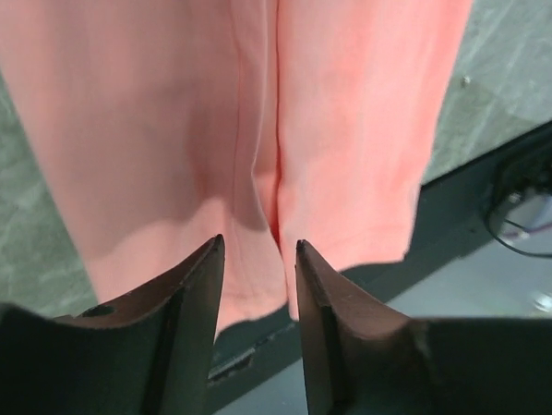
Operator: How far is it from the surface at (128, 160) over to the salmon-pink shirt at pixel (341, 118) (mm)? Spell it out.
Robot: One hundred twelve millimetres.
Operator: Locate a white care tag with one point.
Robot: White care tag not found.
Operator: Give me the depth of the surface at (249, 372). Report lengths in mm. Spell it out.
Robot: Two hundred seventy-three millimetres.
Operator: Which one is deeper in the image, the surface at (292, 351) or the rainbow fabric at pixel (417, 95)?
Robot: No rainbow fabric in view.
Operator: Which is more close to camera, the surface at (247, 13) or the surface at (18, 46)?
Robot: The surface at (18, 46).
